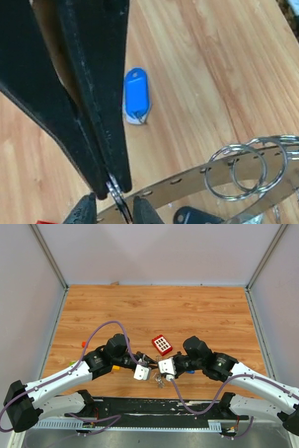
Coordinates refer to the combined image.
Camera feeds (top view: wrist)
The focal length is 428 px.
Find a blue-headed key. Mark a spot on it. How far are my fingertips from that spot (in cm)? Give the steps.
Where the fingertips would meet: at (114, 206), depth ≈ 14.9 cm
Blue-headed key: at (136, 96), depth ≈ 37.9 cm
Forward = object depth - fingertip depth = 37.9 - 14.9 = 23.0 cm
Right of the fingertips ≈ 1.8 cm
Down from the fingertips ≈ -7.0 cm
Straight-line distance = sqrt(forward^2 + right^2 + down^2) = sqrt(23.0^2 + 1.8^2 + (-7.0)^2) = 24.1 cm
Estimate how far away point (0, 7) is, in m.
0.088
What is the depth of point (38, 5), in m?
0.111
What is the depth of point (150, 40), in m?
0.392
